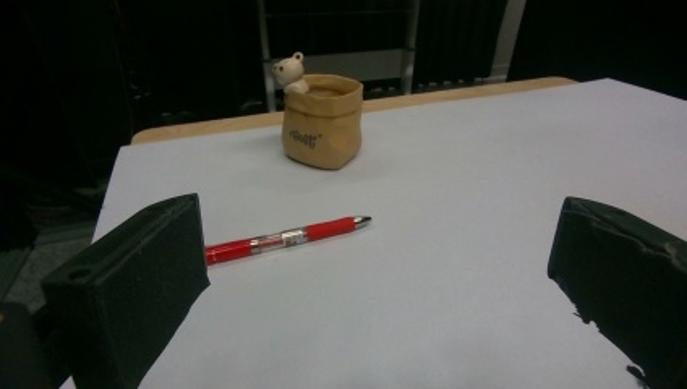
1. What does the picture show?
A red pen and a tan sack-shaped pot with a little white bear on its rim sit on a white tabletop, with dark gripper fingers at either side.
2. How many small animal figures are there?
There is one small animal figure.
3. Estimate how far from the lens the point at (370, 89) is.
around 2.160 m
4. How far does the camera sit from the point at (229, 107)?
around 1.798 m
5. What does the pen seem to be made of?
Mostly plastic, with a metallic tip.
